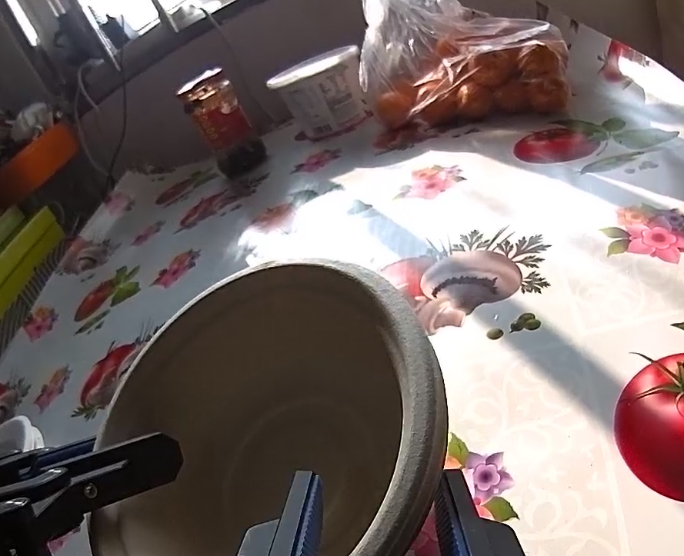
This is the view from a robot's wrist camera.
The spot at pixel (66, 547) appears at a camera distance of 9 inches.
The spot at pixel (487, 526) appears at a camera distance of 3 inches.
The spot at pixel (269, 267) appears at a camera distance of 7 inches.
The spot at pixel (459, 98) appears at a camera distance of 17 inches.
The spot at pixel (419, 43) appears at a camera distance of 17 inches.
